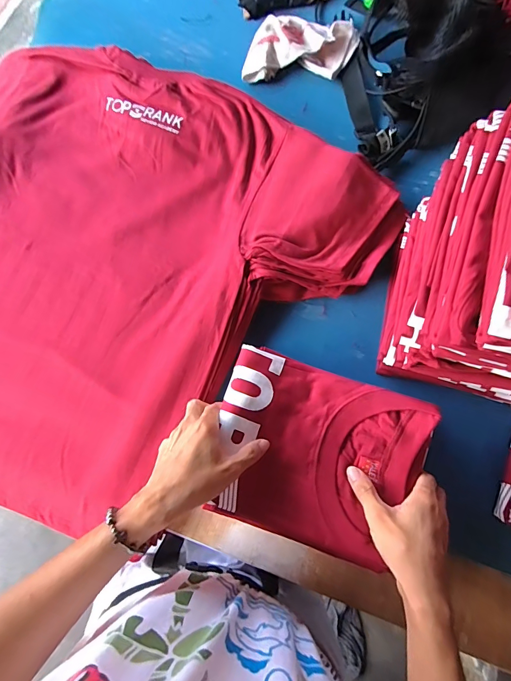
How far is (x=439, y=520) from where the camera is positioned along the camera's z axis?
36.0cm

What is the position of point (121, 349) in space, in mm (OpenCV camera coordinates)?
(-180, 12, 498)

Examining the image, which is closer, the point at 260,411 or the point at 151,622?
the point at 151,622

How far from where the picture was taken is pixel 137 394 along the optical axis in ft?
1.565

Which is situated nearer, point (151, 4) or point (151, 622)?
point (151, 622)

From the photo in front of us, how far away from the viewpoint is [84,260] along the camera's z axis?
0.534 meters

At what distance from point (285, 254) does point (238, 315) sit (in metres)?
0.106

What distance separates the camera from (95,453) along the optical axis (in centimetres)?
46.7

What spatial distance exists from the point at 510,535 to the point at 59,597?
487 millimetres

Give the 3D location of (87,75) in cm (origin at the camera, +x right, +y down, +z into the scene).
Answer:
(-26.9, -42.6, 59.4)

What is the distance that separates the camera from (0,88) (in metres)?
0.613

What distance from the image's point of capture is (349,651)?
1139mm

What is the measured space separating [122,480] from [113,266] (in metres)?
0.292

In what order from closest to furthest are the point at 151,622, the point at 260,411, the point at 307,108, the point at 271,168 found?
the point at 151,622 < the point at 260,411 < the point at 271,168 < the point at 307,108

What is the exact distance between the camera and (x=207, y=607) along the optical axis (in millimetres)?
330

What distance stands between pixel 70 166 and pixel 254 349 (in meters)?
0.432

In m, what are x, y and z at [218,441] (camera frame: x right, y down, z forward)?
(-0.039, 0.107, 0.391)

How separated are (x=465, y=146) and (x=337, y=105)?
1.046 feet

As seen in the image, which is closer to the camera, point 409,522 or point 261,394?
point 409,522

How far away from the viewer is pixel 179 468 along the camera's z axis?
357 millimetres

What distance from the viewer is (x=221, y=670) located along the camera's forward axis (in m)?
0.272

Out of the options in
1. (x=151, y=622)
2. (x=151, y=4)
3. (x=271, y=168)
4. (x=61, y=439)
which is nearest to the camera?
(x=151, y=622)

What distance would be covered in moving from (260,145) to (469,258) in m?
0.377
